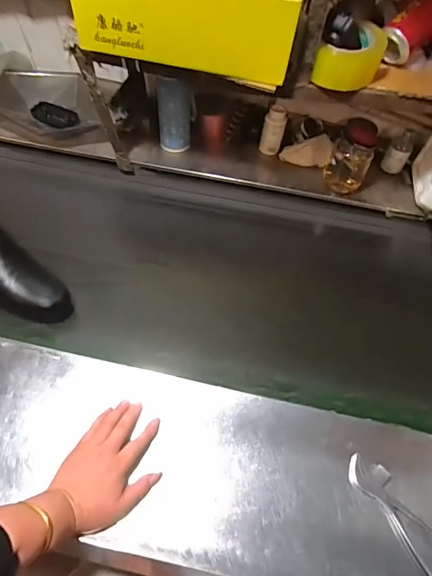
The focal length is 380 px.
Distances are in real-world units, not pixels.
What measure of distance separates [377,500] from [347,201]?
585 mm

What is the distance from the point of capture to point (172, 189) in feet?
2.897

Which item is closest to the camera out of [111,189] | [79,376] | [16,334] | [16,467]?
[16,467]

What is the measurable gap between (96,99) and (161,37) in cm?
21.8

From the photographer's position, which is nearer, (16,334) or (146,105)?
(16,334)

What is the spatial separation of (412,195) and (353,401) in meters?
0.501

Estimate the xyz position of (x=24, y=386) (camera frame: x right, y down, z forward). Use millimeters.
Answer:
(-277, 143, 553)

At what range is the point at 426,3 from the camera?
1.911 feet

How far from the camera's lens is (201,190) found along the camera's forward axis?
2.896 feet

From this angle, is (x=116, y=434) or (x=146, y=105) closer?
(x=116, y=434)

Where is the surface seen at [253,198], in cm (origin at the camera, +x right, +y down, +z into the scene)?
(8.4, -20.3, 87.1)

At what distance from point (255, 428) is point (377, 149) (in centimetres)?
73.3

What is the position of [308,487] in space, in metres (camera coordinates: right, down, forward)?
(0.125, 0.270, 0.518)

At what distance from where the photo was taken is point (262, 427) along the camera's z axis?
1.801ft

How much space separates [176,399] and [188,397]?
18mm

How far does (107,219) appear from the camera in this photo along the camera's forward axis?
850 millimetres

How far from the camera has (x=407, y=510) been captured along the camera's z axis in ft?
1.651

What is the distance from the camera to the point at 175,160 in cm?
89.2

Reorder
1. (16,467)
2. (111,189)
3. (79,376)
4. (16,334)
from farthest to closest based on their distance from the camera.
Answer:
(111,189), (16,334), (79,376), (16,467)

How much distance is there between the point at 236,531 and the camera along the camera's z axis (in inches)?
18.92

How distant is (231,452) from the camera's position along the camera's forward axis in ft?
1.756

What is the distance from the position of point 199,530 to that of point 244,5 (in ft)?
2.306
